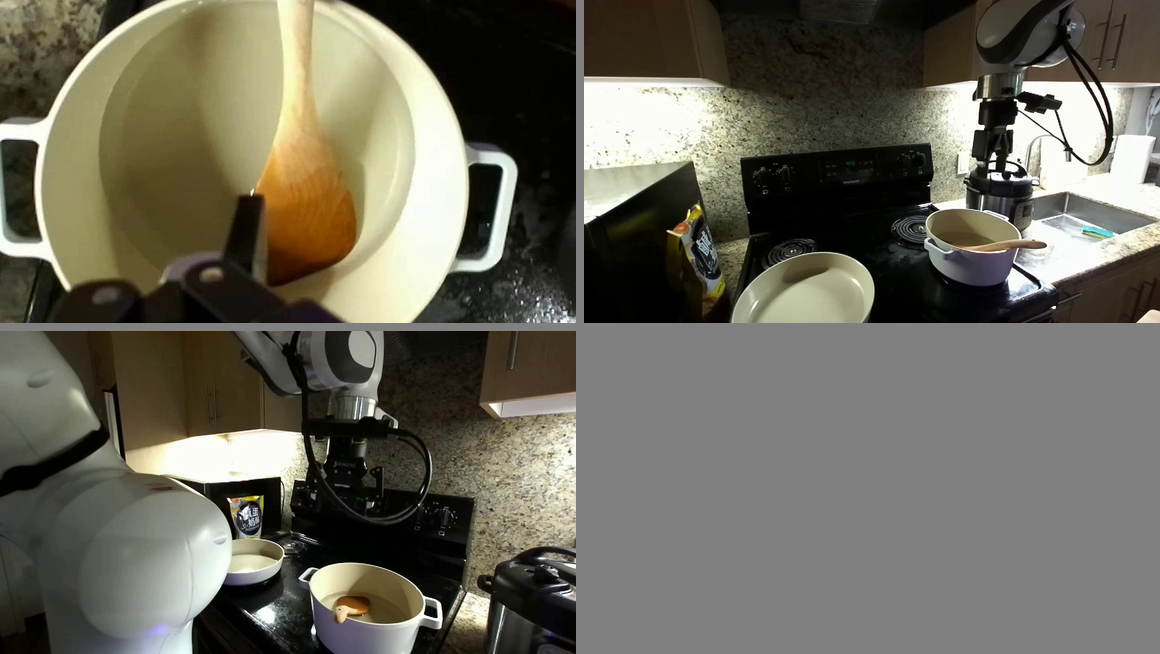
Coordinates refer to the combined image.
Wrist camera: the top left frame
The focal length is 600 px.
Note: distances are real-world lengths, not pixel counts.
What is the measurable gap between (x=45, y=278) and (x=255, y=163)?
7.58 inches

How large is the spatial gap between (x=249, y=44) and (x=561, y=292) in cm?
34.4

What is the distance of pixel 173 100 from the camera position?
42.2 centimetres

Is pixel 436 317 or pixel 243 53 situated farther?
pixel 436 317

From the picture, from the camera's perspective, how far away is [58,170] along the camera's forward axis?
342mm

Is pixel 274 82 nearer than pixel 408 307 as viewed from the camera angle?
No

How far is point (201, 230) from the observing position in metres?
0.46

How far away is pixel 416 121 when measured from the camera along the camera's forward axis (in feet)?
1.32

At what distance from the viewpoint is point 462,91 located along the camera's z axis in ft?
1.48

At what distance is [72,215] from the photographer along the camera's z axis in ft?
1.19

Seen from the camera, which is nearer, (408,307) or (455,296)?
(408,307)

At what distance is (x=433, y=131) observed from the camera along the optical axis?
0.37 m

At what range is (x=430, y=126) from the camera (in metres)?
0.38

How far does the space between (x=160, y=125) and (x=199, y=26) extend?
0.255 feet

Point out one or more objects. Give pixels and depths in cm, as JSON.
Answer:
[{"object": "light-tan wooden spoon", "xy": [297, 71], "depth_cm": 33.4}]

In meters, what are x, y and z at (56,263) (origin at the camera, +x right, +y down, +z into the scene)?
(-0.127, 0.057, 0.337)

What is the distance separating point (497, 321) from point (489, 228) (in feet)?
0.58

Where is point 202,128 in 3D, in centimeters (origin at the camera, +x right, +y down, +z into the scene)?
(-6.2, -2.4, 43.9)
